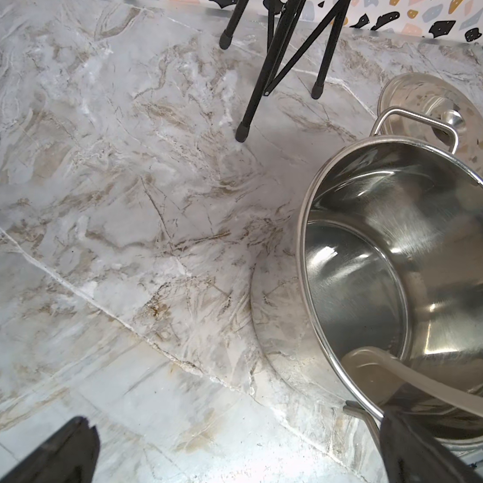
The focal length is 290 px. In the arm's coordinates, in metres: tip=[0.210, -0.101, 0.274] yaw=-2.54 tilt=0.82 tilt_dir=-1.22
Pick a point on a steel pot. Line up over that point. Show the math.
Steel pot: at (401, 266)
Where the gripper would land: (181, 383)
Gap right in the image ~ 0.310 m
Gap up in the image ~ 0.148 m
Image right, in the arm's axes = (cos(yaw), sin(yaw)) = (cos(-2.54), sin(-2.54)) = (-0.824, -0.566)
Image up, in the arm's axes = (-sin(yaw), cos(yaw)) = (0.566, -0.824)
Move = gap right * image right + gap up * image up = 0.310 * (-0.824, -0.566) + 0.148 * (0.566, -0.824) = (-0.172, -0.297) m
New position = tip + move = (0.210, -0.101) + (-0.172, -0.297) = (0.038, -0.398) m
Distance to move = sqrt((-0.172)**2 + (-0.297)**2) = 0.343 m
Lined up before the move (within 0.02 m)? 0.343 >= 0.02, so no
